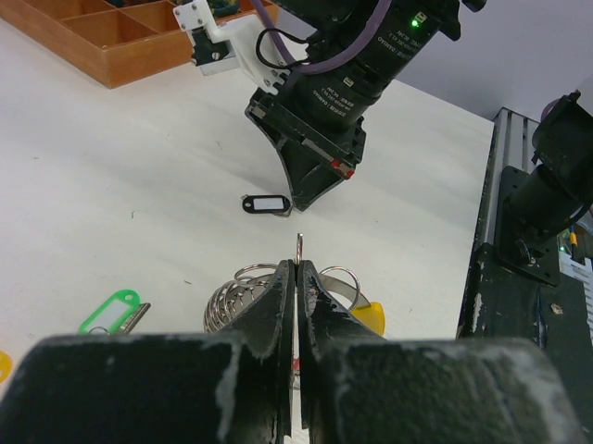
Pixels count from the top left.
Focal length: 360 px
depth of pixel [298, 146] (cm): 29.0
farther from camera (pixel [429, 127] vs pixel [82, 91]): pixel [429, 127]
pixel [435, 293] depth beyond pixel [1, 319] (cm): 10.0
